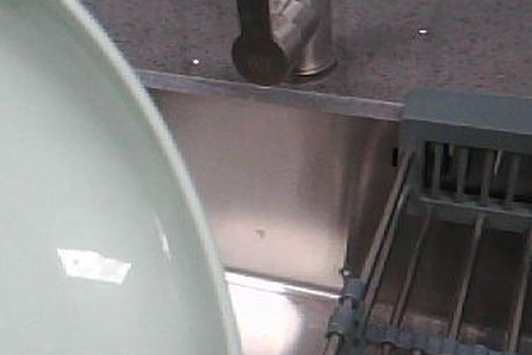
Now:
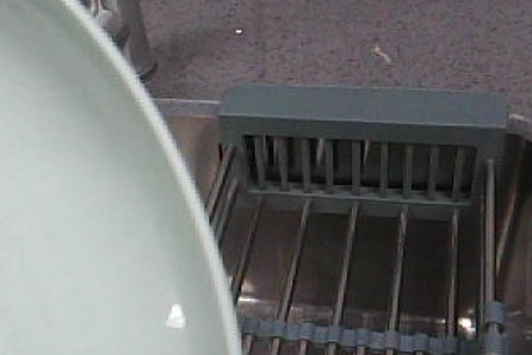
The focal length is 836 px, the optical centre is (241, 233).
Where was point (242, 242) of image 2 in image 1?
[410, 251]
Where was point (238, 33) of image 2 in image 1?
[423, 33]
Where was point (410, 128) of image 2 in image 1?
out of view
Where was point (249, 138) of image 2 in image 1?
[428, 144]
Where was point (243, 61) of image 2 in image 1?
[428, 64]
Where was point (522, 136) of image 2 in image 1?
out of view
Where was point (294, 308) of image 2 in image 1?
[467, 327]
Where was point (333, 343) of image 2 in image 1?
out of view
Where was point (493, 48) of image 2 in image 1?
out of view
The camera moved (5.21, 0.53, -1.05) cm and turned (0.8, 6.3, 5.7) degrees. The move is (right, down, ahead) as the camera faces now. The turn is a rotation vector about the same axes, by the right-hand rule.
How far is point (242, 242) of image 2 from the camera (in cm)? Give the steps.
Match in image 1: (410, 251)
Lens distortion: small
Corrected for the turn = (410, 251) rotated by (-0.8, -6.3, -5.7) degrees = (318, 250)
Shift in x = 318 - 242 = 76 px
Pixels from centre = 318 - 241 = 77 px
Depth = (focal length * move right - pixels from centre * move ahead) / shift = (836 * 5.21 - 77 * (-1.05)) / 76 = (4355.56 - (-80.85)) / 76 = 4436.41 / 76 = 58.4 cm
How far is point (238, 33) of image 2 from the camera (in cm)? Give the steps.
Match in image 1: (423, 33)
Lens distortion: small
Corrected for the turn = (423, 33) rotated by (-0.8, -6.3, -5.7) degrees = (309, 36)
Shift in x = 309 - 238 = 71 px
Pixels from centre = 309 - 241 = 68 px
Depth = (focal length * move right - pixels from centre * move ahead) / shift = (836 * 5.21 - 68 * (-1.05)) / 71 = (4355.56 - (-71.4)) / 71 = 4426.96 / 71 = 62.4 cm
